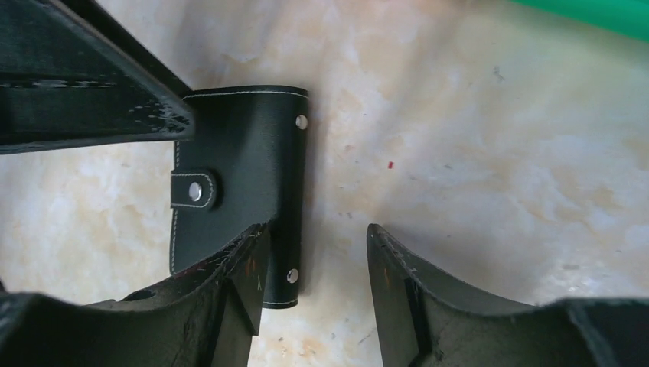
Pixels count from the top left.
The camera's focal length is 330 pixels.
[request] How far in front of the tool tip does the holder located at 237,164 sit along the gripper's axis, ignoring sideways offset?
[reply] roughly 1.3 in
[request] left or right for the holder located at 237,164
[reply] left
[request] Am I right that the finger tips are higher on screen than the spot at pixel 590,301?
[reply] yes
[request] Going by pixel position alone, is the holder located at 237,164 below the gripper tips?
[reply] no
